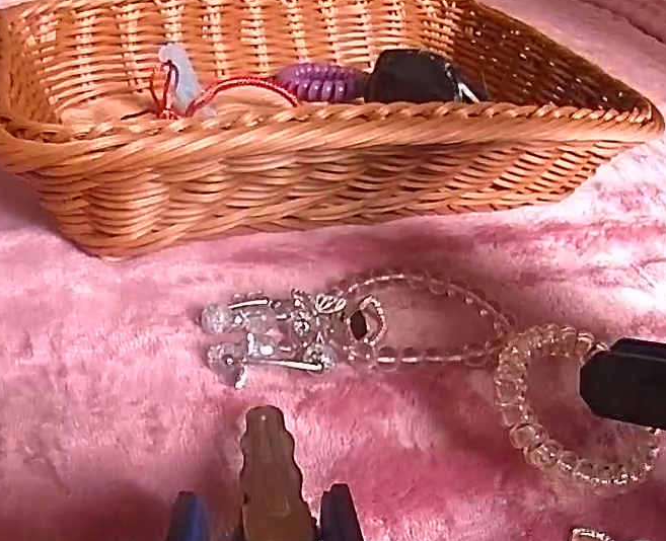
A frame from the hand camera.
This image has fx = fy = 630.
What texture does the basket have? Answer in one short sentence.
The basket has a woven wicker texture with a twisted, rope-like rim.
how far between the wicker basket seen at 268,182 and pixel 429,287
I get 7 cm.
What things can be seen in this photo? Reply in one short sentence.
A wicker basket holding a few small items, a clear beaded trinket, a clear coiled band and parts of a gripper are on a pink fuzzy cloth.
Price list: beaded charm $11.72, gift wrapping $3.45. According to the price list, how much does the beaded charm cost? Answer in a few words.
It costs $11.72.
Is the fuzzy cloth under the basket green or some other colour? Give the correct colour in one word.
Pink
